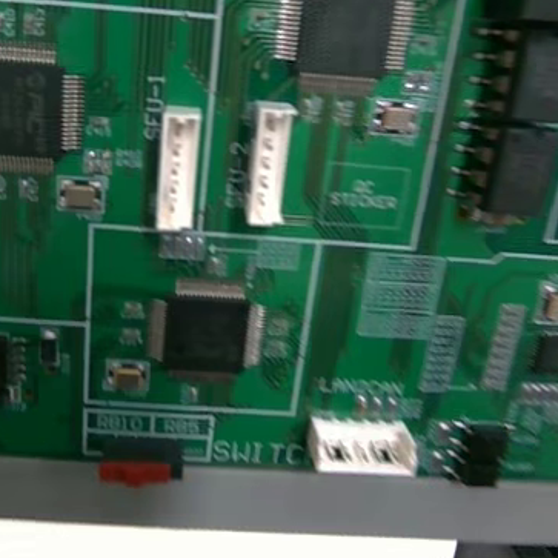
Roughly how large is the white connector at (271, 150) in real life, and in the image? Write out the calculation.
True size ~ 1.3 cm
Edge pixels: (264, 225), (276, 104)
Size in pixels = sqrt((276 - 264)**2 + (225 - 104)**2) = 122 px
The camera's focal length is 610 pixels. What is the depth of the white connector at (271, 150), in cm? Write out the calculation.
Depth = focal length * true size / size in pixels = 610 * 1.3 / 122 = 6.5 cm
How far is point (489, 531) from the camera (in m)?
0.083
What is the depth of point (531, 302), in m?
0.073
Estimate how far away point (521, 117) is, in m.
0.062
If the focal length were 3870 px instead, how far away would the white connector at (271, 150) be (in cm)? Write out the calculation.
Depth = focal length * true size / size in pixels = 3870 * 1.3 / 122 = 41.2 cm
